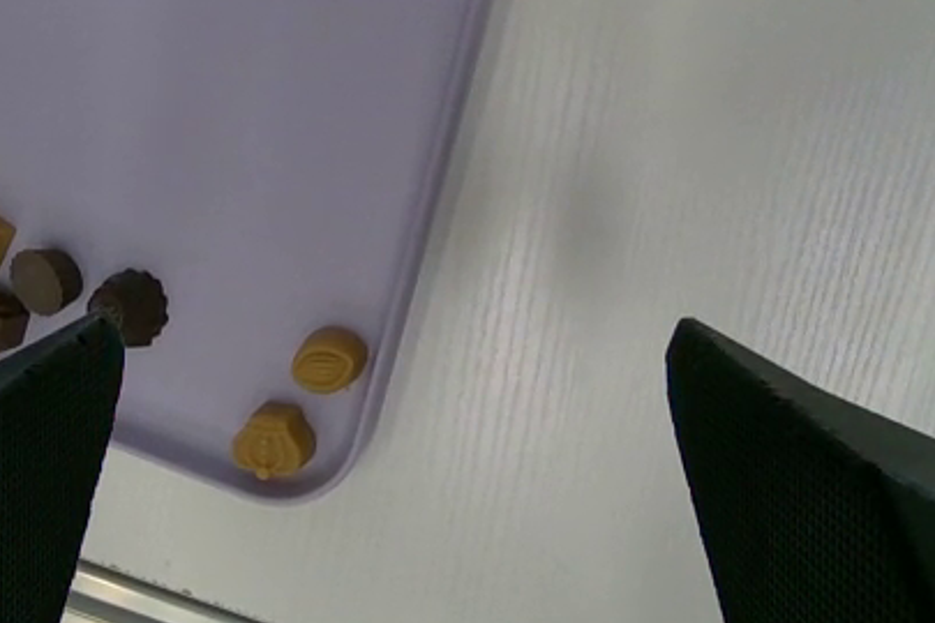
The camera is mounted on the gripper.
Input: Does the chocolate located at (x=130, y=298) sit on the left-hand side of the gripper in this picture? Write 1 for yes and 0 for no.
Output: 1
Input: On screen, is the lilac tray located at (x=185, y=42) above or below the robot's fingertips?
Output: Above
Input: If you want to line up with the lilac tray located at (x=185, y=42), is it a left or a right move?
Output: Left
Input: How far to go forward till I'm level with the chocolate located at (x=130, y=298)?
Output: 10.3 cm
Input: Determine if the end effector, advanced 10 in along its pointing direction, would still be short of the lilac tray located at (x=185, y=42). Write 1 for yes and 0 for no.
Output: 0
